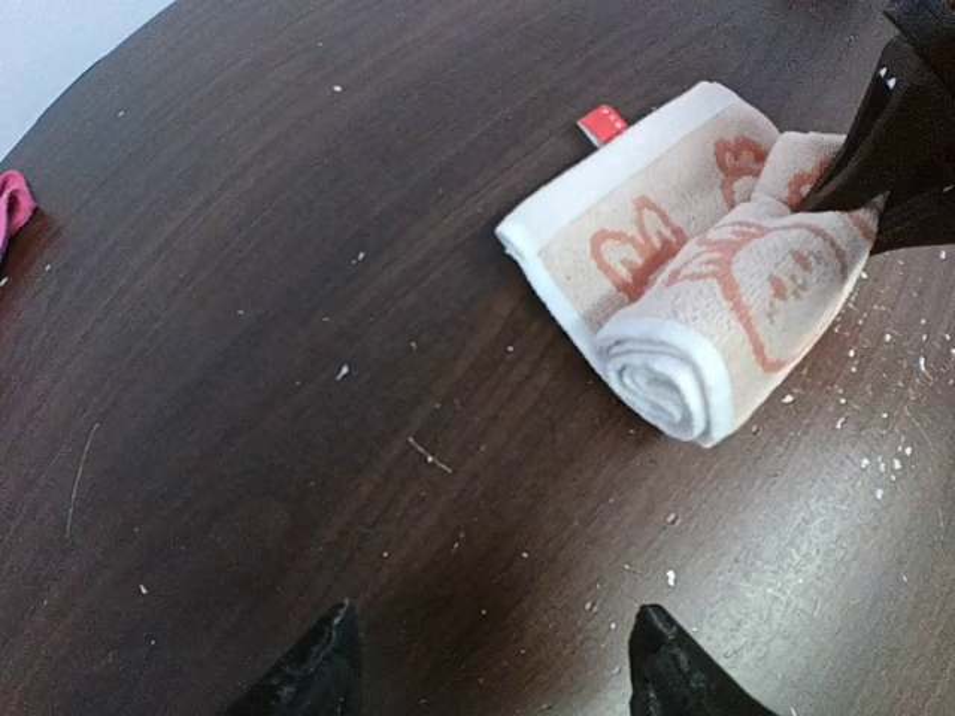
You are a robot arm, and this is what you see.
- Is the red tag seen at (602, 126) still farther away than 30cm along the line the tool tip is pointing? Reply YES or NO.
- NO.
- gripper has to go right for the towel seen at (751, 291)? Reply YES or NO.
- YES.
- What is the two-direction offset between the gripper axis and the red tag seen at (602, 126)? Use centimetres.
- Right: 4.6cm; up: 10.4cm.
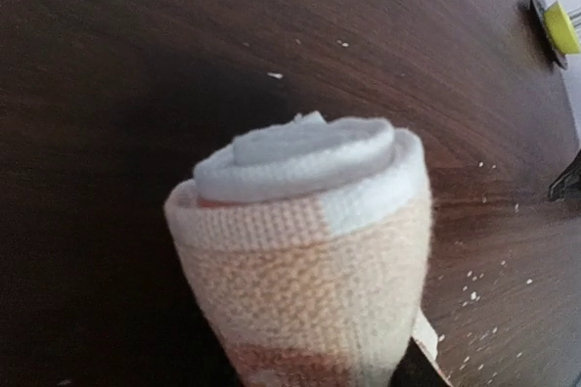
- What is the two-direction offset between the gripper axis and the towel seen at (320, 323)? Use centimetres.
- Left: 0.1cm; up: 3.7cm.
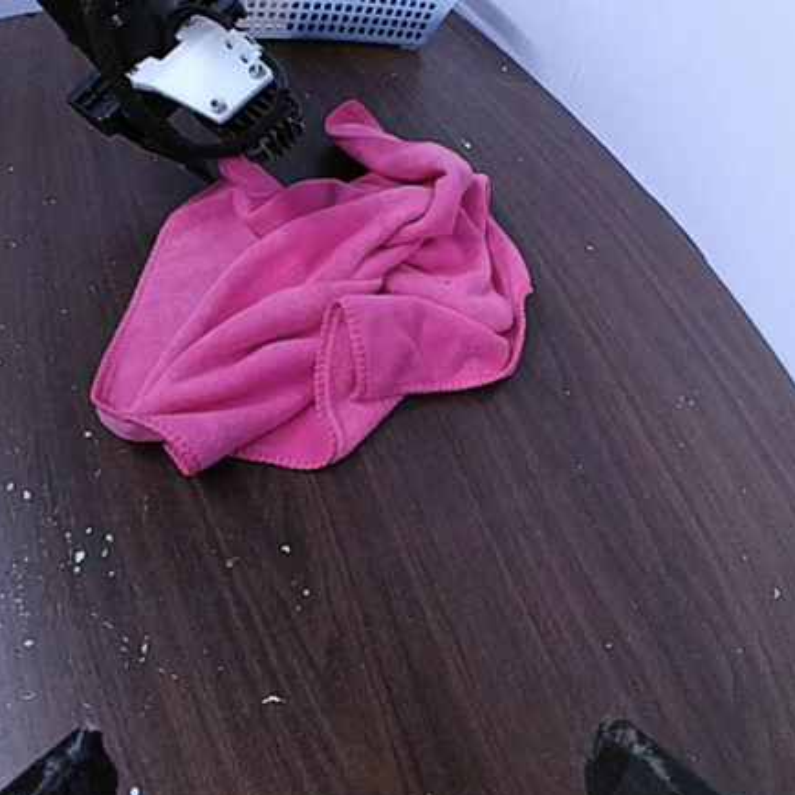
- What is the two-direction offset between the gripper axis and the pink towel seen at (295, 306)? Use centimetres.
- Left: 2.5cm; up: 2.6cm.
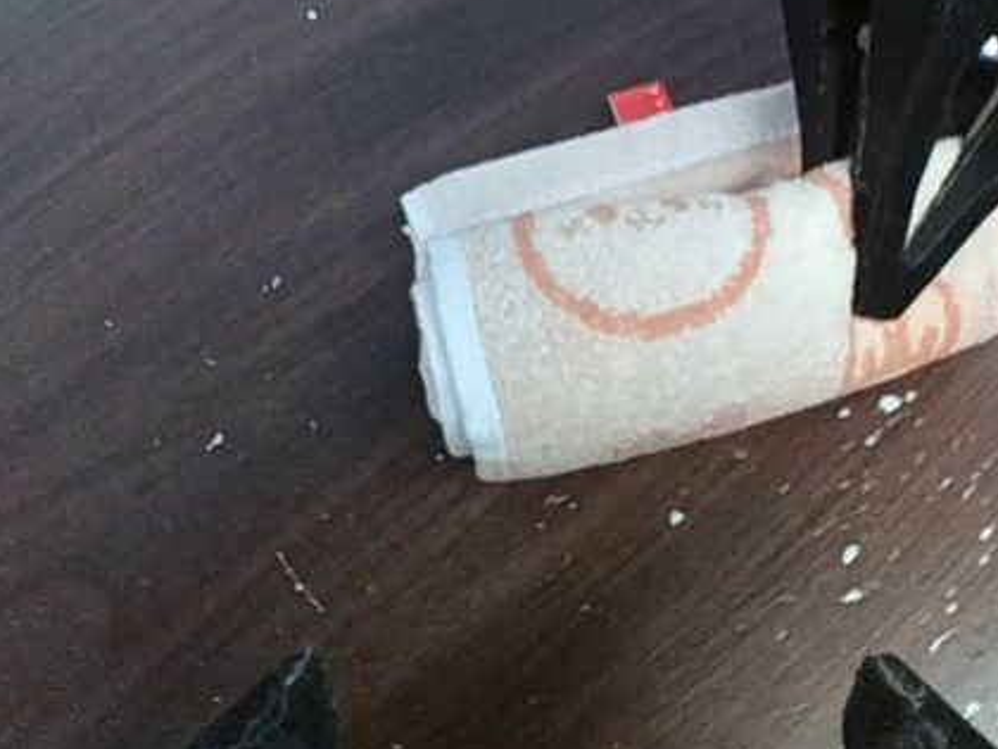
- What is the two-direction offset between the gripper axis and the towel seen at (633, 291)? Use centimetres.
- Right: 0.8cm; up: 2.8cm.
